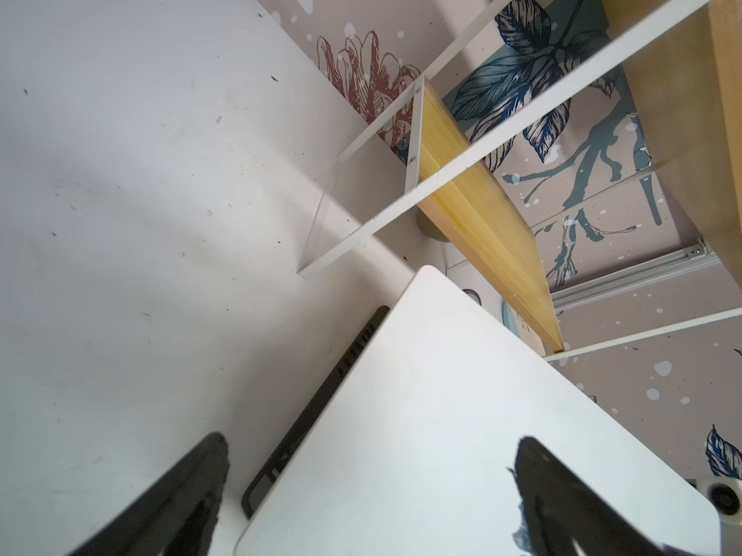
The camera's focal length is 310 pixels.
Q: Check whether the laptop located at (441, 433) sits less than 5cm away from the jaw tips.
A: no
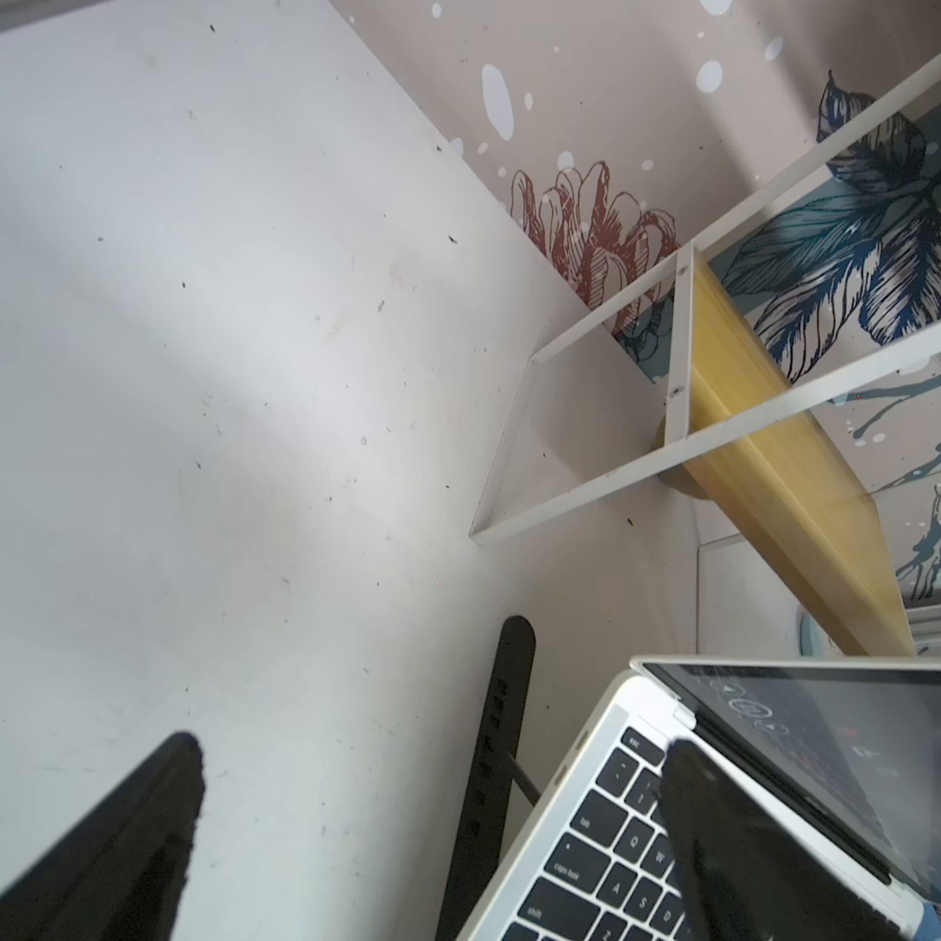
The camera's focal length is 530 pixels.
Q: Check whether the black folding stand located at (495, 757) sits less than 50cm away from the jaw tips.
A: yes
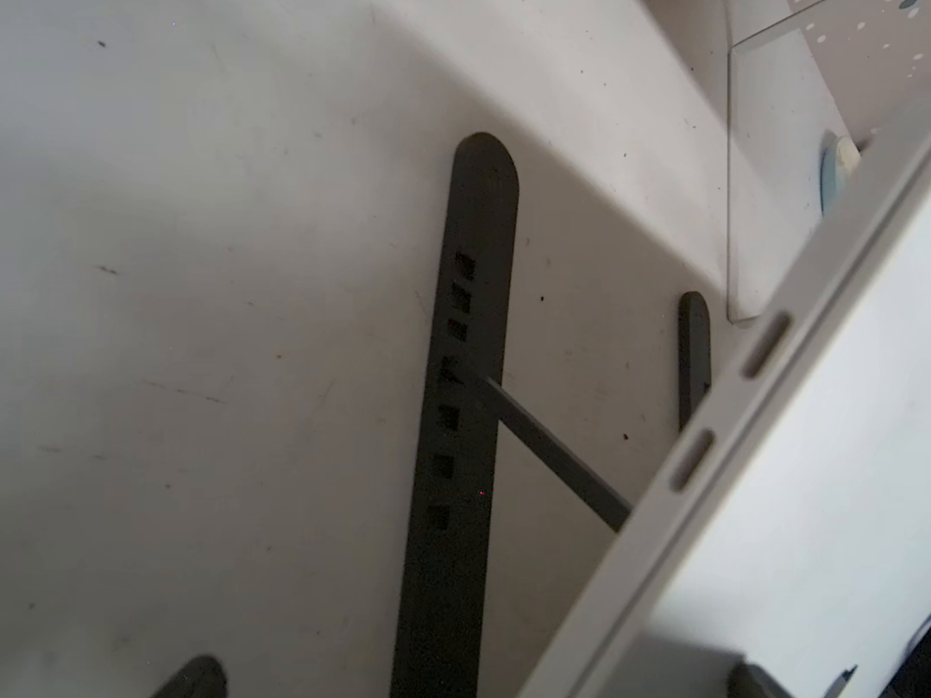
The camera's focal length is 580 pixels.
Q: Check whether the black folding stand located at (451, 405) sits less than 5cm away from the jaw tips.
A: no
